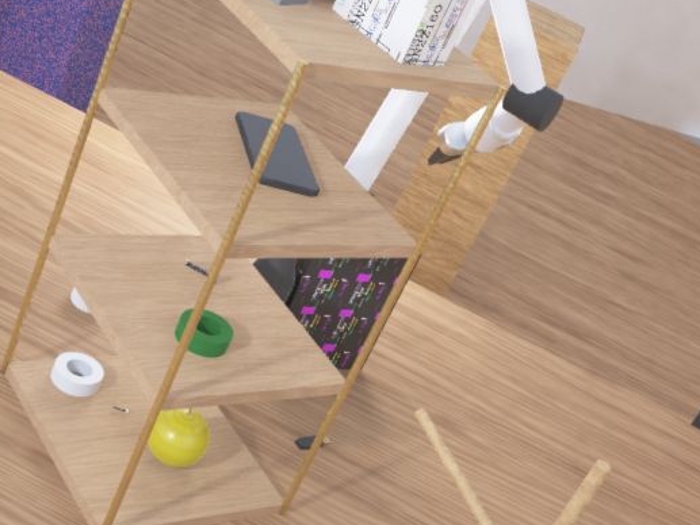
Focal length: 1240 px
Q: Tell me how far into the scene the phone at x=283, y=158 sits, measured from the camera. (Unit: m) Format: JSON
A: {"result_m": 1.26}
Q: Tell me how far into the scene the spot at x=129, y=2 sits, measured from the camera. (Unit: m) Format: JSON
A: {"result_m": 1.20}
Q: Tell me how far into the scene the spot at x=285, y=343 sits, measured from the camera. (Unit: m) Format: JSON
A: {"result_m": 1.34}
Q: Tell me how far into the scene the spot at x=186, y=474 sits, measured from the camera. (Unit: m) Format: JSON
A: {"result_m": 1.38}
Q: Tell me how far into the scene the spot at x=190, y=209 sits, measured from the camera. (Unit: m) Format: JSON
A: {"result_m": 1.13}
